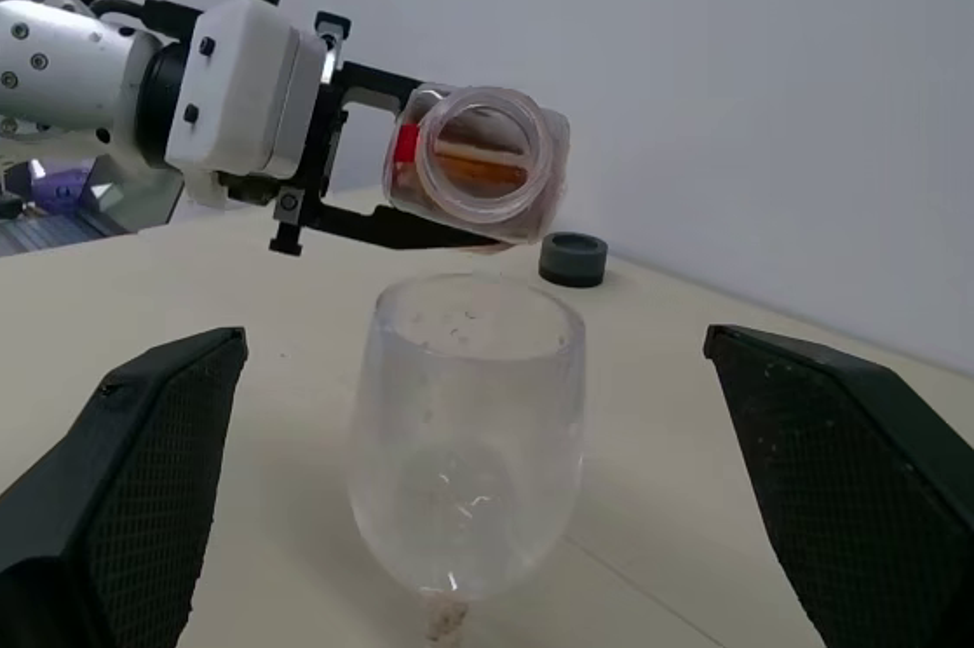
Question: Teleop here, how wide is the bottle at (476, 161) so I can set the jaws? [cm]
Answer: around 5.6cm

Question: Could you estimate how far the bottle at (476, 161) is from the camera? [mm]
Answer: around 210mm

